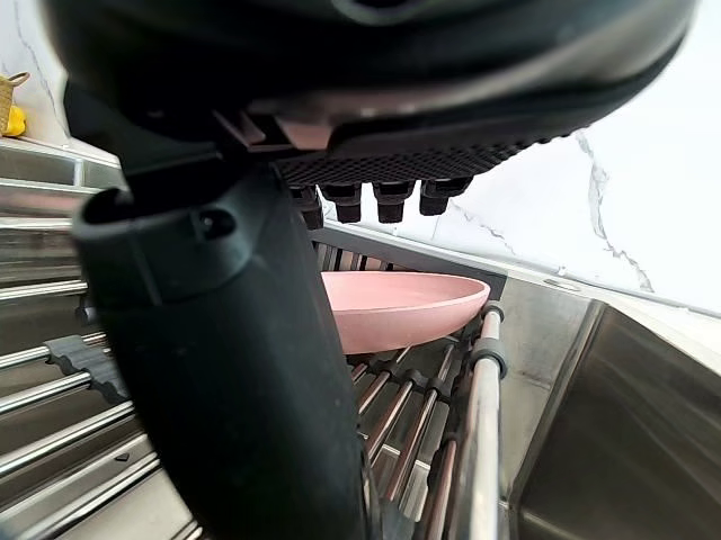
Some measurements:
which is nearer, the point at (208,339) or the point at (696,159)
=> point at (208,339)
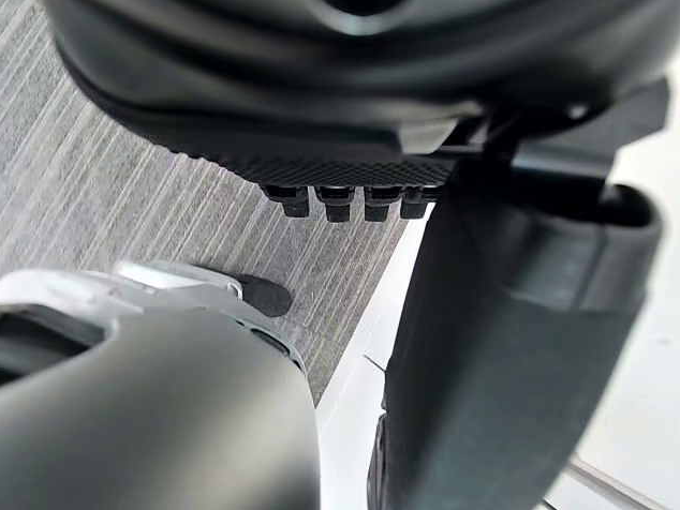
which is nearer, the point at (342,331) or the point at (295,433)
=> point at (295,433)
